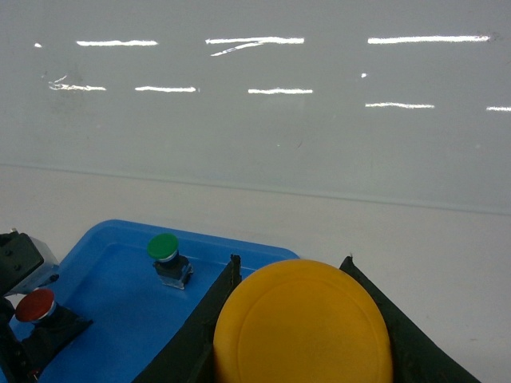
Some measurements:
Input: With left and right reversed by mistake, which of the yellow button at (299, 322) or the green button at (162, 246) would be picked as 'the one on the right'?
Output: the green button
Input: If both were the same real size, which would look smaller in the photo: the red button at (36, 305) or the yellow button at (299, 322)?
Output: the red button
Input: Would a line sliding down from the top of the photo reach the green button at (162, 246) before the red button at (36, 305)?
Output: yes
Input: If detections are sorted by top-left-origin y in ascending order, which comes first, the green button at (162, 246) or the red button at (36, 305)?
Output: the green button
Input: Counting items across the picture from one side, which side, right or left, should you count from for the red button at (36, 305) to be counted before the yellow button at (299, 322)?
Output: left
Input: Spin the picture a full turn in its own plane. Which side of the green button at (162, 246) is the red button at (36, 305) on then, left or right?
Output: left
